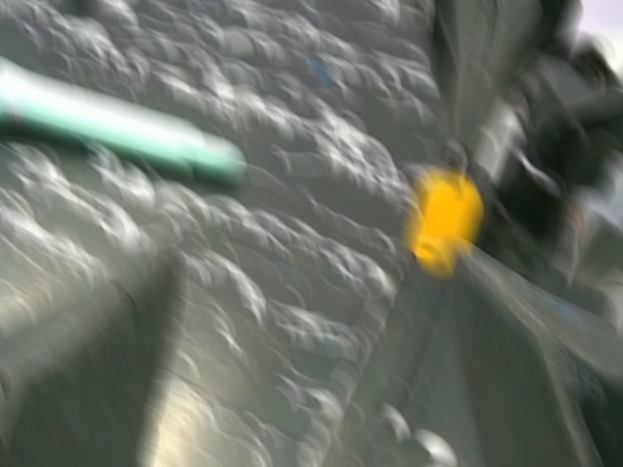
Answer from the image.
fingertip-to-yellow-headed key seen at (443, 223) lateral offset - Right: 51 millimetres
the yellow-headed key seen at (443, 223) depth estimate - 256 millimetres
